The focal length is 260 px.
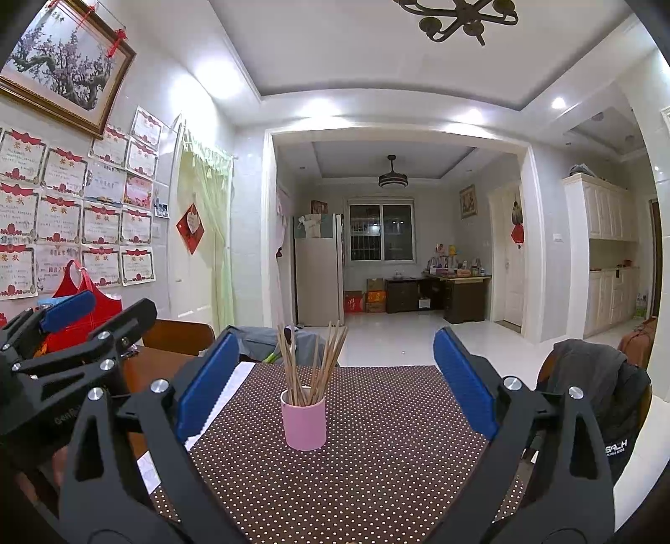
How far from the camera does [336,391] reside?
0.630 metres

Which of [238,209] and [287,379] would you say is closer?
[287,379]

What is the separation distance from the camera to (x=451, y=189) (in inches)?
187.52

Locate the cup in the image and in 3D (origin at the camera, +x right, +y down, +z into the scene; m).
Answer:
(304, 423), at (-0.054, 0.283, 0.378)

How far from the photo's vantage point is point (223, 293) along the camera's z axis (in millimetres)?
2303

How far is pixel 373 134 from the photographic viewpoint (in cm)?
252.2

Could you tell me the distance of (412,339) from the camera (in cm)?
304.7

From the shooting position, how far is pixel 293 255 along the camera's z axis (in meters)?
3.908

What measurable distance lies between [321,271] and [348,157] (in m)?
1.814

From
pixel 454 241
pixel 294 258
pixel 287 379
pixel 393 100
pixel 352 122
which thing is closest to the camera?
pixel 287 379

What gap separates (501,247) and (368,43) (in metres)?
3.252

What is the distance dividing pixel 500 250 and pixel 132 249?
13.756ft

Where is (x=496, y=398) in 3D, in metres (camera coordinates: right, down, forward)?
(0.055, 0.048, 0.066)

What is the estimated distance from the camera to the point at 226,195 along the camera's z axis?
2288 millimetres

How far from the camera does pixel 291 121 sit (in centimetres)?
239.6

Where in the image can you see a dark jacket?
(595,385)

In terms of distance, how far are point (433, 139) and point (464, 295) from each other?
225.9 cm

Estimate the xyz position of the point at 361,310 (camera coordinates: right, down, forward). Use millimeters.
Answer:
(479, 975, 4751)
